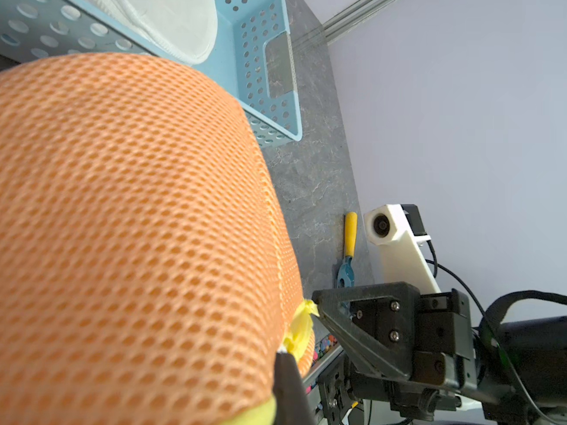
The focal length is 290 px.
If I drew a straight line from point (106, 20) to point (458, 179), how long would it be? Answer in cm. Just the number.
73
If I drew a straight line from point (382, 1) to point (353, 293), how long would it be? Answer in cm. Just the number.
82
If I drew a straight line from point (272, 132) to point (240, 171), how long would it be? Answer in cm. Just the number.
21
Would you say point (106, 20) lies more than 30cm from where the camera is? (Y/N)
N
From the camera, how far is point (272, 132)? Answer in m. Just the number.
0.31
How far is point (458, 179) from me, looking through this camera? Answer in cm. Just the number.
69
